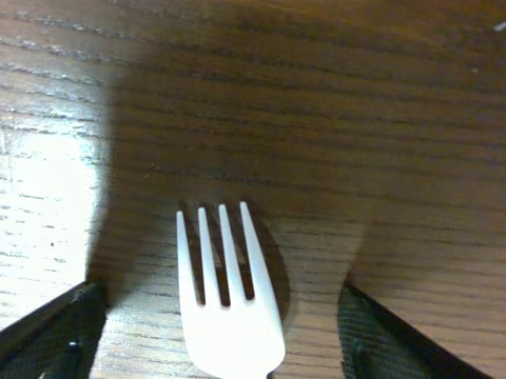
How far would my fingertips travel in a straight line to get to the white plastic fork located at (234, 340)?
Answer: 0.9 cm
